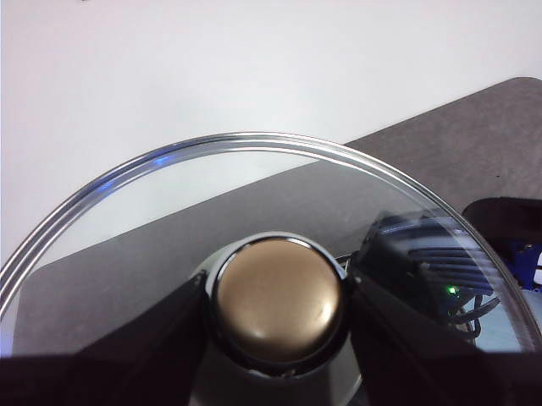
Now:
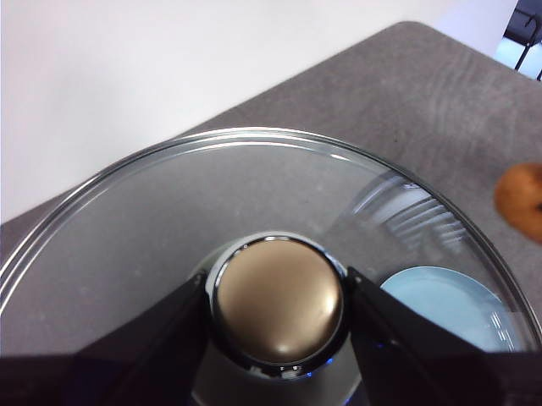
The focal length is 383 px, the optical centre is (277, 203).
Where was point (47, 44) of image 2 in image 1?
[233, 84]
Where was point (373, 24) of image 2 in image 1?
[487, 79]
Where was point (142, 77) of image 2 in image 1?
[288, 111]
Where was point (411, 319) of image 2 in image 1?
on the gripper
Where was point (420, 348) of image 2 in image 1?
on the gripper
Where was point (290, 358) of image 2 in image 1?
moved
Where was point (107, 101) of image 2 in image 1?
[261, 127]
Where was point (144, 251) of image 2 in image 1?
[279, 222]
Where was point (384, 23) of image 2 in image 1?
[498, 78]
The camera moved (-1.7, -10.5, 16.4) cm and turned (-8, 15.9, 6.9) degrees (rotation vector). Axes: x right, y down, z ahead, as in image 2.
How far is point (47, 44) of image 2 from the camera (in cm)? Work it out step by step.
In image 1: (233, 84)
Lens distortion: small
Corrected for the turn = (233, 84) rotated by (8, -15.9, -6.9) degrees = (92, 23)
Disparity in x = 92 - 47 = 45 px
Pixels from centre = 92 - 277 = -185 px
Depth = (focal length * move right - pixels from centre * move ahead) / disparity = (383 * (-1.7) - (-185) * 16.4) / 45 = (-651.1 - (-3034)) / 45 = 2382.9 / 45 = 53.0 cm
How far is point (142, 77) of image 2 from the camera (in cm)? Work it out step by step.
In image 1: (288, 111)
Lens distortion: small
Corrected for the turn = (288, 111) rotated by (8, -15.9, -6.9) degrees = (162, 53)
Disparity in y = 53 - 77 = -24 px
Pixels from centre = 53 - 203 = -150 px
Depth = (focal length * move down - pixels from centre * move ahead) / disparity = (383 * (-10.5) - (-150) * 16.4) / (-24) = (-4021.5 - (-2460)) / (-24) = -1561.5 / (-24) = 65.1 cm
